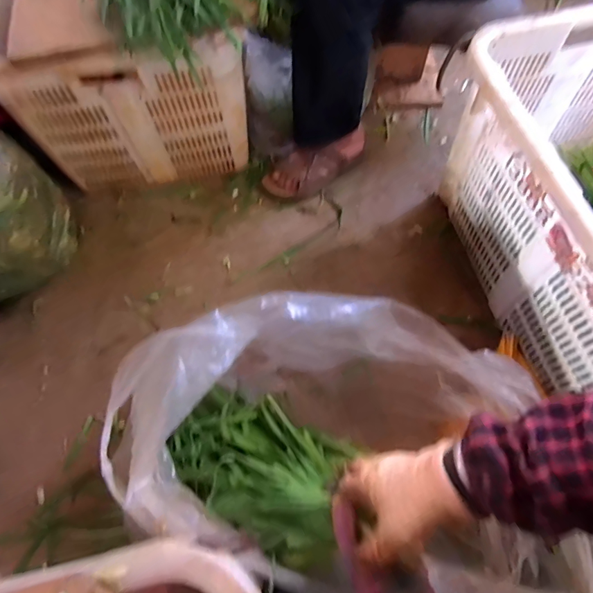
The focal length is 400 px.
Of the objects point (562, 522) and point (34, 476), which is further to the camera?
point (34, 476)

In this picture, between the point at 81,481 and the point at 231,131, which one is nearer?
the point at 81,481

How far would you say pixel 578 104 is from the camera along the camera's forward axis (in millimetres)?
716

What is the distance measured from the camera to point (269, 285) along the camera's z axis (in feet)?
2.60

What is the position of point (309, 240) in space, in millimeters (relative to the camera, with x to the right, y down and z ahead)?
(26, -120, 830)

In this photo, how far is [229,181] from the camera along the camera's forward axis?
90.2cm

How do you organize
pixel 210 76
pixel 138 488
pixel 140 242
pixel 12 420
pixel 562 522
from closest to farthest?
pixel 562 522 < pixel 138 488 < pixel 210 76 < pixel 12 420 < pixel 140 242

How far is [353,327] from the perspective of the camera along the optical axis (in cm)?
58.1

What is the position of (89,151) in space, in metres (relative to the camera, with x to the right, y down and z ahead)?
(-0.405, -0.286, 0.764)

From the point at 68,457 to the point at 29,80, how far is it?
0.62m

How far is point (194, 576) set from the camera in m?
0.31

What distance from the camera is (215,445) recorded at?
0.57m

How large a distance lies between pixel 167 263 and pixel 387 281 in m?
0.45

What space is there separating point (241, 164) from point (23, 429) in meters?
0.65

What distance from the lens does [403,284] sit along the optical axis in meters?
0.80

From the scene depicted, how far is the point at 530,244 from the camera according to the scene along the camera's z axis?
56.8 centimetres

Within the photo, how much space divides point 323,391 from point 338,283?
0.21m

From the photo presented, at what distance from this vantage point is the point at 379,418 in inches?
26.67

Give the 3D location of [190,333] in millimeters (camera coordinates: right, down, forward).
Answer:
(-137, 45, 528)

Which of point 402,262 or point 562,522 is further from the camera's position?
point 402,262

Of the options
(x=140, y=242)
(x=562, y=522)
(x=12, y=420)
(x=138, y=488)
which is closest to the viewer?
(x=562, y=522)

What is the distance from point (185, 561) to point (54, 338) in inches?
23.90
